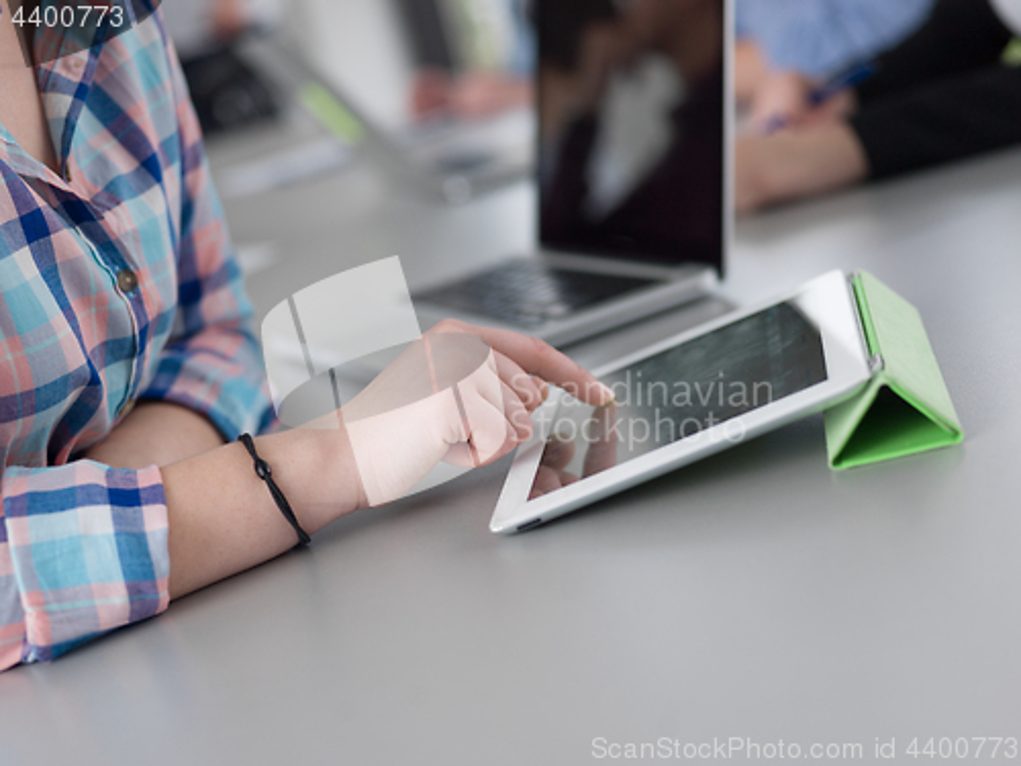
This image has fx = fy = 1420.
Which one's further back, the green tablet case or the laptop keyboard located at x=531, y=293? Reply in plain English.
I think the laptop keyboard.
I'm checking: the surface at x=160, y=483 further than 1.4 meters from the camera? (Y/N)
N
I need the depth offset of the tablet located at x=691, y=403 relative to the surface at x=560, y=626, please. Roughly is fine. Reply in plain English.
The gap is 0.10 meters.
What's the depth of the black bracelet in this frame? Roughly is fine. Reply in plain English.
The black bracelet sits about 0.76 meters away.
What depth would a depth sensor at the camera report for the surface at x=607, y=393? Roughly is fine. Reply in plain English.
Roughly 0.82 meters from the viewpoint.
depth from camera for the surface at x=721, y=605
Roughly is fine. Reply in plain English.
The camera is 0.65 meters from the surface at x=721, y=605.
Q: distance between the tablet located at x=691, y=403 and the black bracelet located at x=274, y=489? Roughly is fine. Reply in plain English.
About 0.23 meters, straight-line.
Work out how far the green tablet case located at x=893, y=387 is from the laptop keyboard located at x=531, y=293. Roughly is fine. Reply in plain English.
The distance is about 0.46 meters.
